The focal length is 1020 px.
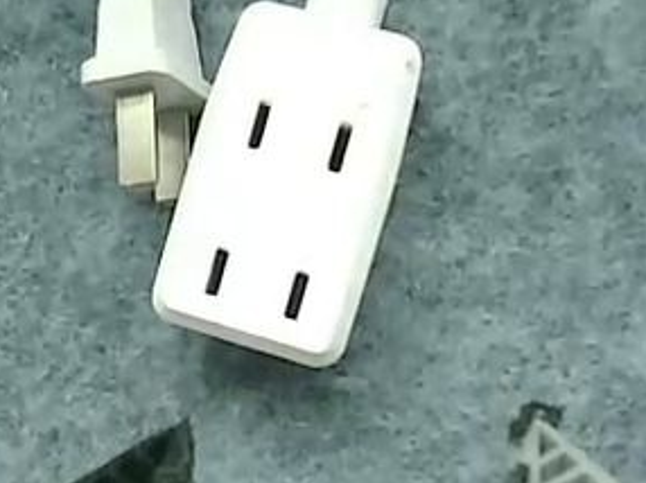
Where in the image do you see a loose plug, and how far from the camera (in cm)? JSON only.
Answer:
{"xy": [138, 21], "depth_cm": 14.9}

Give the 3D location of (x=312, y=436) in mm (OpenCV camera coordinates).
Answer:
(-2, 32, 165)

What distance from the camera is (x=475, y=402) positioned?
0.534ft

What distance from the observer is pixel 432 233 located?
16.3cm

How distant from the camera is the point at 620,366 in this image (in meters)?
0.16

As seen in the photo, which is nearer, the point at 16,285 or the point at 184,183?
the point at 184,183

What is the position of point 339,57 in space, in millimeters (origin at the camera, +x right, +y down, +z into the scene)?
(2, -26, 147)

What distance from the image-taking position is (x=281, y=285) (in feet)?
0.47

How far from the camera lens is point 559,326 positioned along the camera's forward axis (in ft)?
0.53

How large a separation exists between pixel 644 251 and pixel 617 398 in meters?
0.02

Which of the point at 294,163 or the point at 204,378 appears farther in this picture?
the point at 204,378

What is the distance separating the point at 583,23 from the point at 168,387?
86 millimetres

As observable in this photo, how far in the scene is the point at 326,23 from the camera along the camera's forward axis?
0.15m

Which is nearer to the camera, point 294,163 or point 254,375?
point 294,163

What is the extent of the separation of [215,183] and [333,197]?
17mm

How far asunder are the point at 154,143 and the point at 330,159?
2.6cm

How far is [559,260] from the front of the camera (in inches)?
6.36

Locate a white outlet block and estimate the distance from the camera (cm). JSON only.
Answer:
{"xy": [294, 181], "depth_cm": 14.5}

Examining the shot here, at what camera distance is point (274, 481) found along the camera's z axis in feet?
0.54
